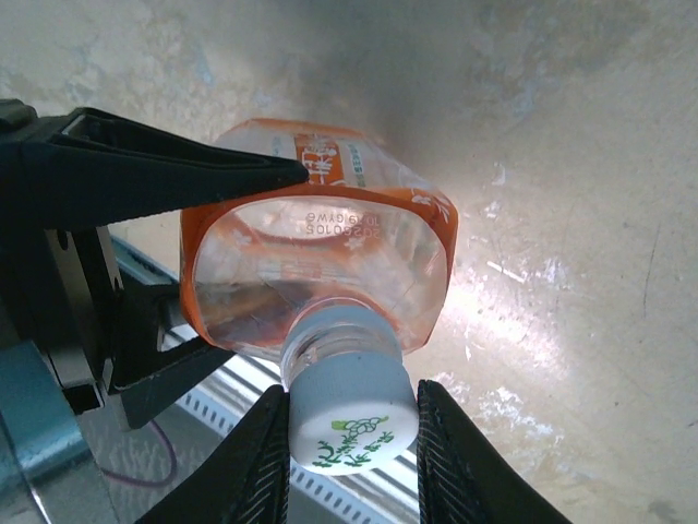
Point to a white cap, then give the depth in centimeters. (351, 420), 8.5 centimeters
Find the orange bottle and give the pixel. (316, 262)
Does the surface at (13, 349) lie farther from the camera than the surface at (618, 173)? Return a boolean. False
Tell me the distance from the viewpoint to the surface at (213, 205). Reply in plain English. The distance from the camera to the surface at (213, 205) is 12.9 centimeters.
